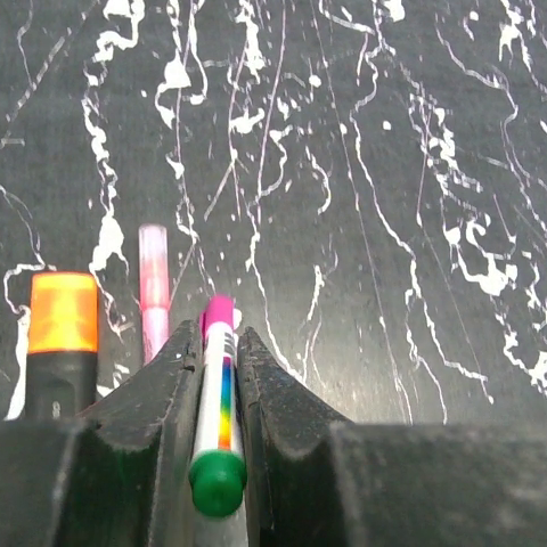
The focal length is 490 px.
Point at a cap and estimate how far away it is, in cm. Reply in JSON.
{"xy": [63, 331], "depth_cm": 19.4}
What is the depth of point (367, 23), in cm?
31.0
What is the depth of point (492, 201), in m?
0.27
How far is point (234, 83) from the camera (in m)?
0.28
